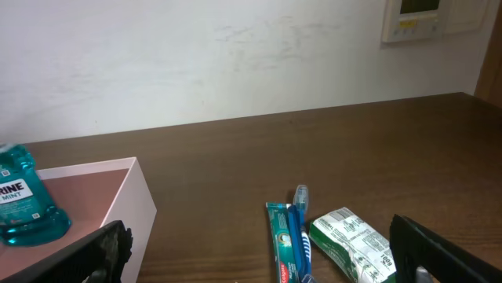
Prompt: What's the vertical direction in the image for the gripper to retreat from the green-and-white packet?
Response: up

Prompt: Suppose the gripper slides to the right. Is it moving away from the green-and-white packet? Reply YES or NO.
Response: NO

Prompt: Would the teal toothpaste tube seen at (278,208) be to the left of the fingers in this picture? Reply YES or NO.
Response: NO

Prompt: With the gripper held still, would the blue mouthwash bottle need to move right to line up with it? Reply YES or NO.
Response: YES

